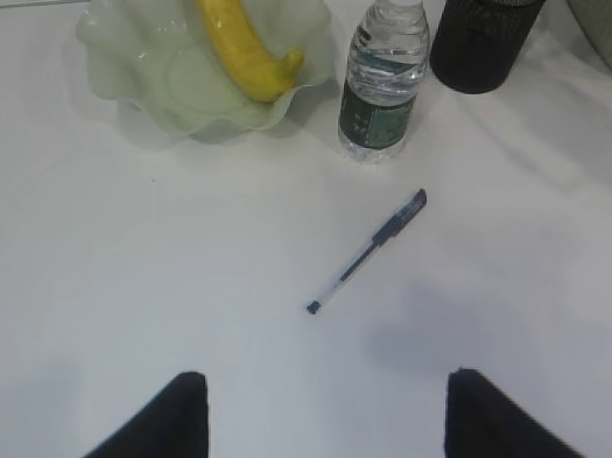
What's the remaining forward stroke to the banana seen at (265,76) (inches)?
About 16.2in, forward only.
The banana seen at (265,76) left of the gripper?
yep
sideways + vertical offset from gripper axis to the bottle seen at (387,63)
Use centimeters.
Move 4.7cm to the right and 5.7cm up.
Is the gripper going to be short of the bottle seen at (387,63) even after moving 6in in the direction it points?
yep
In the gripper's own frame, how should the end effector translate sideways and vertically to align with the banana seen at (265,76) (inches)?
Move the gripper 1.9in to the left and 1.7in up.
